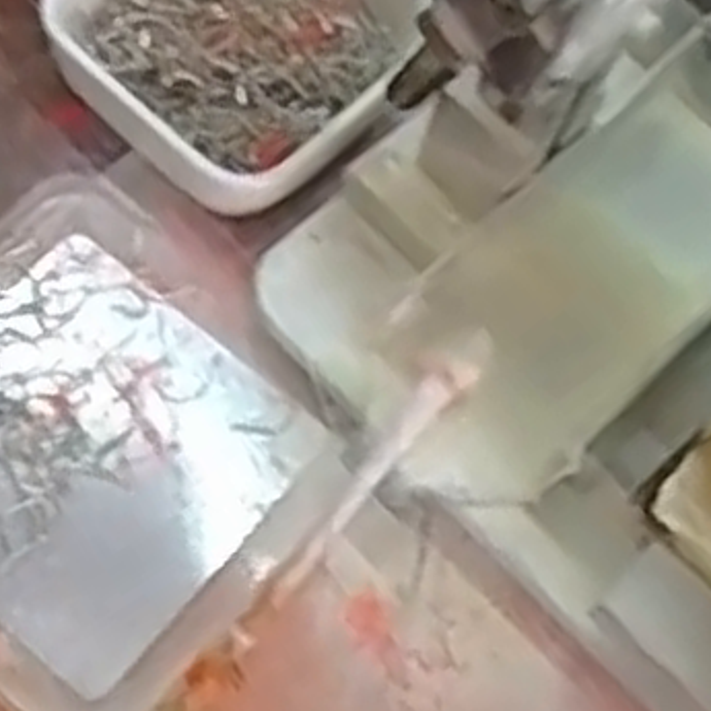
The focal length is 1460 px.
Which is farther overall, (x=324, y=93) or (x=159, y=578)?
(x=324, y=93)

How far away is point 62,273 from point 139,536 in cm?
7.1

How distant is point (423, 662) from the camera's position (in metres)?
0.336

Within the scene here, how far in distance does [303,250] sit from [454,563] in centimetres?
8.2

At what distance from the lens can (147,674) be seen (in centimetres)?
32.2

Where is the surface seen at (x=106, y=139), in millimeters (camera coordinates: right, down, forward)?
(-66, -58, 383)

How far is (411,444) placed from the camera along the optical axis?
32.6cm

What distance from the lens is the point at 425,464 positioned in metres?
0.328

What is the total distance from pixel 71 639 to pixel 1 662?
0.016 m

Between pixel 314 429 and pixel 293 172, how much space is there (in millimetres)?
64

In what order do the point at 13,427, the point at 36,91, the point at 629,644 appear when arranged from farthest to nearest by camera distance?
1. the point at 36,91
2. the point at 13,427
3. the point at 629,644

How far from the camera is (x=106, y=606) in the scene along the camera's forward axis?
12.91 inches

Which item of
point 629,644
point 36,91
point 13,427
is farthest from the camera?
point 36,91

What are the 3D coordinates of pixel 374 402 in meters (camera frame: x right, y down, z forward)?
(0.004, 0.011, 0.336)

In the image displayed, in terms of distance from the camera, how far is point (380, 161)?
13.88 inches

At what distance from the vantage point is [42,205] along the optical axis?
36.4cm

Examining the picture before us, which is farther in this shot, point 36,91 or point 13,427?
point 36,91

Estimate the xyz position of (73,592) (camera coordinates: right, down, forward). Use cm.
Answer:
(-6.4, 5.3, 32.9)

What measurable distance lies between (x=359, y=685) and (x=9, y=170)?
153 mm

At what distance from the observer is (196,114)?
372mm

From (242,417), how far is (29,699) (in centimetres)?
8.1

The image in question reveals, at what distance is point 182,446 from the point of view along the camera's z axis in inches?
13.65
